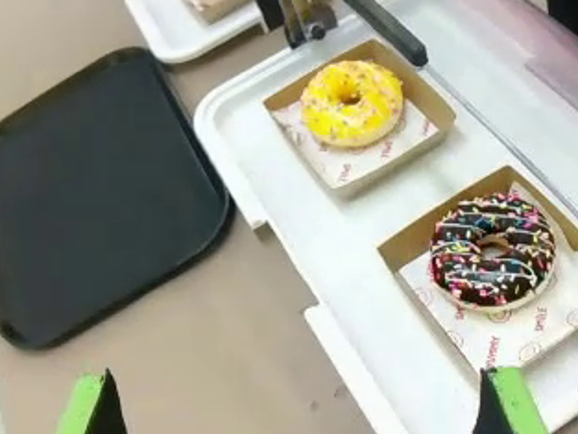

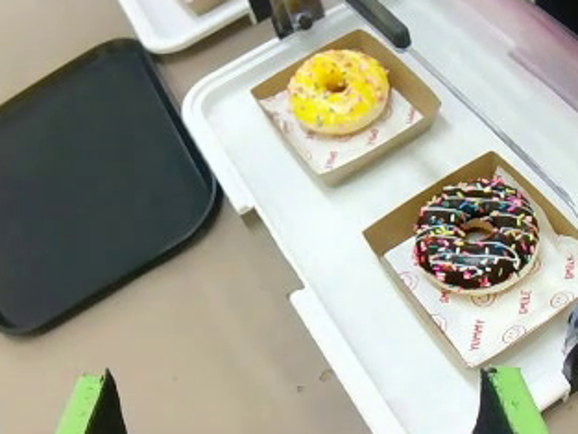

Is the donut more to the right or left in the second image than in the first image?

right

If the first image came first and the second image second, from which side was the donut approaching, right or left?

left

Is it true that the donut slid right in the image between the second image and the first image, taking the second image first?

no

